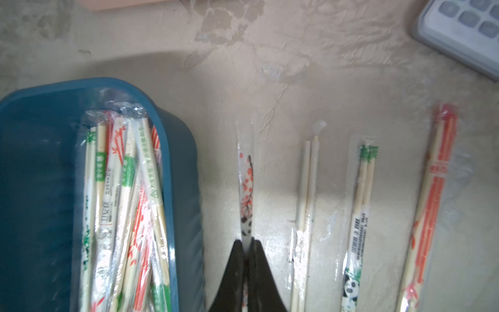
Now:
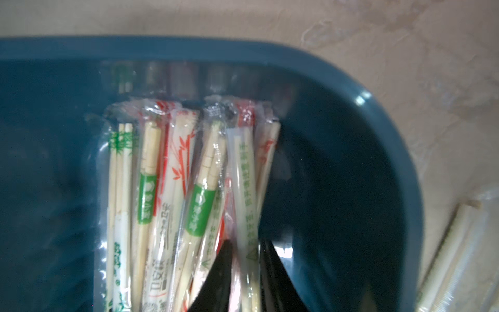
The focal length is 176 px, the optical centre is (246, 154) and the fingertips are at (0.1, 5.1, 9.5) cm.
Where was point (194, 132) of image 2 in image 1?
[124, 126]
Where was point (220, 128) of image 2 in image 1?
[131, 121]
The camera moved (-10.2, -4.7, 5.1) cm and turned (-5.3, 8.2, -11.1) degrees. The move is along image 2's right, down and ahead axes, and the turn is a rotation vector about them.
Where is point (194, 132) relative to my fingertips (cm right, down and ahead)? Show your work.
Same point in image 1: (124, 126)
Lens distortion: small
Corrected for the turn = (124, 126) rotated by (5.3, -8.2, 11.1) degrees = (89, 75)
Shift in x = 89 - 194 = -105 px
Pixels from centre = 89 - 246 = -157 px
Depth = (focal length * move right - pixels from centre * move ahead) / shift = (176 * (-10.2) - (-157) * 5.1) / (-105) = (-1795.2 - (-800.7)) / (-105) = -994.5 / (-105) = 9.5 cm
Right of the camera = (x - centre x) * depth / focal length = (194 - 246) * 9.5 / 176 = -2.8 cm
Down from the camera = (y - centre y) * depth / focal length = (132 - 154) * 9.5 / 176 = -1.2 cm
Offset = (right, down, depth) - fingertips = (-2.8, -1.2, 9.5) - (0.1, 5.1, 9.5) = (-2.9, -6.3, 0.0) cm
If I closed now, would that point be between the fingertips? no
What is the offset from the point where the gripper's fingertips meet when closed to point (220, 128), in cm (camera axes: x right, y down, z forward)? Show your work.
Same point in image 1: (131, 121)
Lens distortion: small
Corrected for the turn = (131, 121) rotated by (5.3, -8.2, 11.1) degrees = (99, 71)
Shift in x = 99 - 220 = -121 px
Pixels from centre = 99 - 246 = -147 px
Depth = (focal length * move right - pixels from centre * move ahead) / shift = (176 * (-10.2) - (-147) * 5.1) / (-121) = (-1795.2 - (-749.7)) / (-121) = -1045.5 / (-121) = 8.6 cm
Right of the camera = (x - centre x) * depth / focal length = (220 - 246) * 8.6 / 176 = -1.3 cm
Down from the camera = (y - centre y) * depth / focal length = (128 - 154) * 8.6 / 176 = -1.3 cm
Offset = (right, down, depth) - fingertips = (-1.3, -1.3, 8.6) - (0.1, 5.1, 9.5) = (-1.4, -6.4, -0.9) cm
If I closed now, would that point be between the fingertips? no
